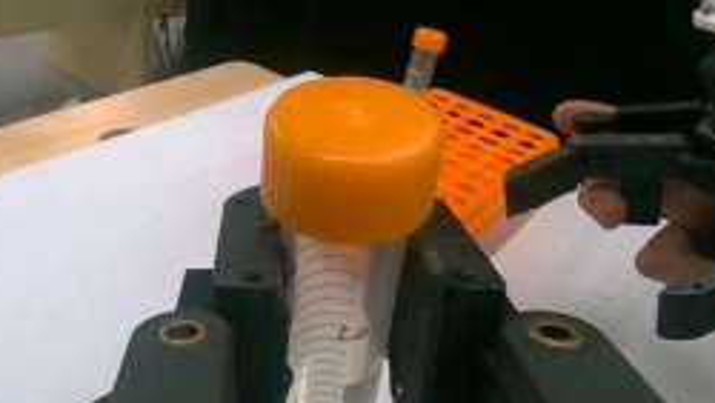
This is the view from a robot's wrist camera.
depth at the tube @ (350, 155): 3.1 inches
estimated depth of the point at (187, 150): 19.7 inches
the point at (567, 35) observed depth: 43.7 inches
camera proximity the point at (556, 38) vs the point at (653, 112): the point at (653, 112)
